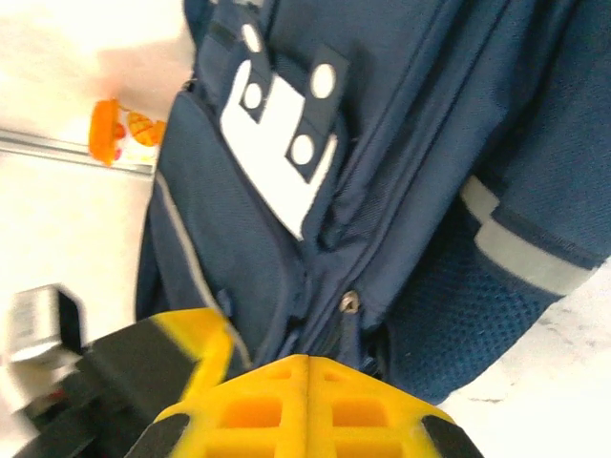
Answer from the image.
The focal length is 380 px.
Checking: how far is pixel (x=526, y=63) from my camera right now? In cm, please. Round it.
12 cm.
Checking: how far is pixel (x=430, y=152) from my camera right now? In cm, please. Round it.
14 cm.
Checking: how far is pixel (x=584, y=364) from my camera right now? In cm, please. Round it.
15 cm.
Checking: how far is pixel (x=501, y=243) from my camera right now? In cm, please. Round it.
12 cm.
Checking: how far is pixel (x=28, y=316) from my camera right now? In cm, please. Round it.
21 cm.
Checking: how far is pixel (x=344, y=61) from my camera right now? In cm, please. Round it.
15 cm.
